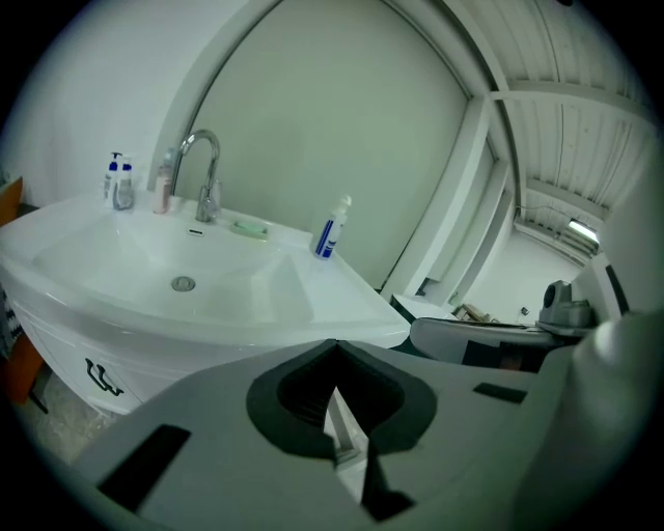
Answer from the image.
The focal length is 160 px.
Input: the depth at the spot at pixel x=303, y=241? A rough figure will do. Reply in plain English.
Output: Along the camera's viewing axis, the spot at pixel x=303, y=241 is 24in out.
Input: the depth at the spot at pixel x=249, y=300? A rough figure will do. Reply in plain English.
Output: Along the camera's viewing axis, the spot at pixel x=249, y=300 is 15in out.
Input: the depth at the spot at pixel x=313, y=132? A rough figure will do. Reply in plain English.
Output: Along the camera's viewing axis, the spot at pixel x=313, y=132 is 24in out.
